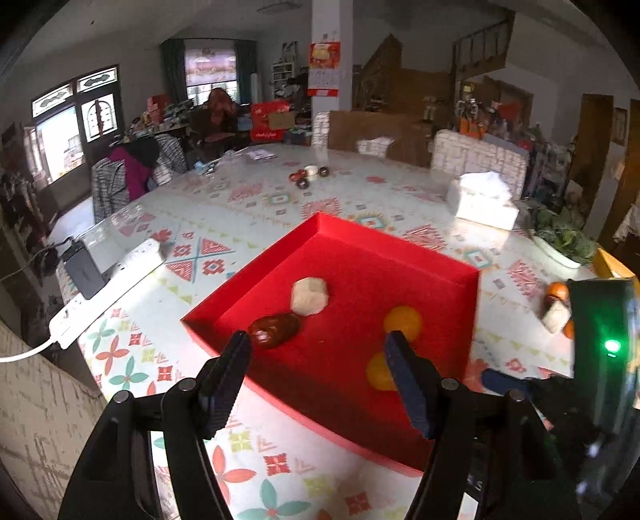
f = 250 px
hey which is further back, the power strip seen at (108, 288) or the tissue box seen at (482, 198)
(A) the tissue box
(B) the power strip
(A) the tissue box
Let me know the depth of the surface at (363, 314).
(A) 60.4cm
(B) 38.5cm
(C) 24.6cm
(C) 24.6cm
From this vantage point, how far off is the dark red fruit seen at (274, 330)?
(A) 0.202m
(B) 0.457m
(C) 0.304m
(A) 0.202m
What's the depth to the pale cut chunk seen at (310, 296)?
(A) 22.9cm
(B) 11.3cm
(A) 22.9cm
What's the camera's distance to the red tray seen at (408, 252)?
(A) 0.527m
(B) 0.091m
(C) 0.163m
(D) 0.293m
(D) 0.293m
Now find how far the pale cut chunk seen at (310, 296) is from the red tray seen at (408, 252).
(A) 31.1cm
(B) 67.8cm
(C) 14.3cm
(C) 14.3cm
